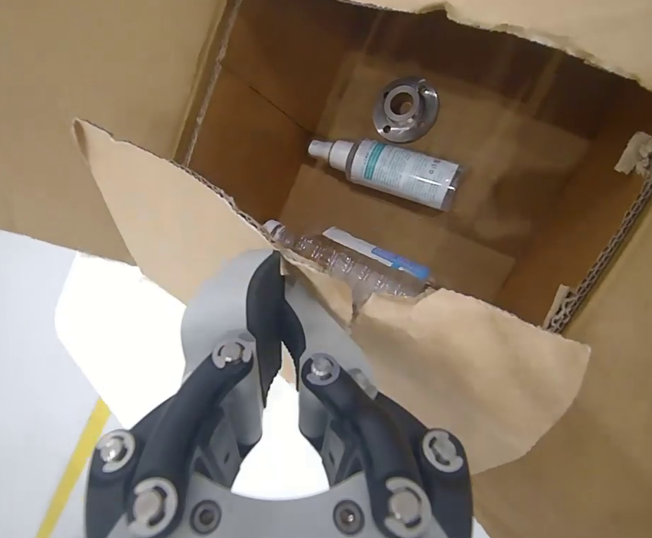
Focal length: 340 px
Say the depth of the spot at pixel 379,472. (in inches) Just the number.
2.6
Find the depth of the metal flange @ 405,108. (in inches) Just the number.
12.2
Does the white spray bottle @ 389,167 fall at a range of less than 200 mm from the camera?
no
